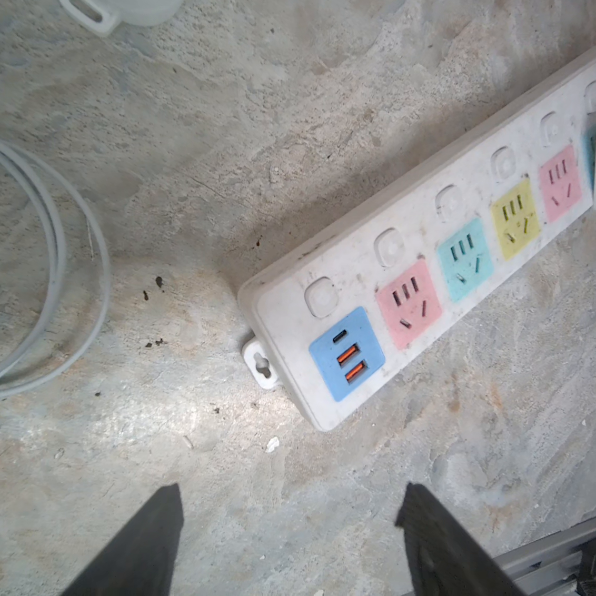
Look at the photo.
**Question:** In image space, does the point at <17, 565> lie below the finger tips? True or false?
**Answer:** true

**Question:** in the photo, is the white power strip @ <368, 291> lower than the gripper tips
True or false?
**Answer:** false

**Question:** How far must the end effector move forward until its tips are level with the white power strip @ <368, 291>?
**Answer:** 8.7 centimetres

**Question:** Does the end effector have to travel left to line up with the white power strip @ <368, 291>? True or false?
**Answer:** false

